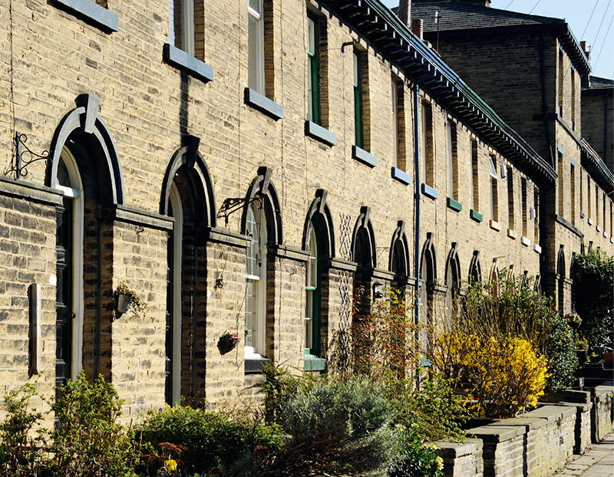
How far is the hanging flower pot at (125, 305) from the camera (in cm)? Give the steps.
Edge pixels: (123, 293), (123, 313)
True size ~ 20.4 cm
Size in the image = 313 - 293 = 20 px
Focal length ~ 950 px
Distance from the camera = focal length * true size / size in the image = 950 * 20.4 / 20 = 969.0 cm
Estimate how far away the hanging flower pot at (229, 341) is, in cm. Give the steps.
Edge pixels: (236, 334), (220, 353)
True size ~ 30.6 cm
Size in the image = sqrt((236 - 220)**2 + (353 - 334)**2) = 25 px
Distance from the camera = focal length * true size / size in the image = 950 * 30.6 / 25 = 1162.8 cm
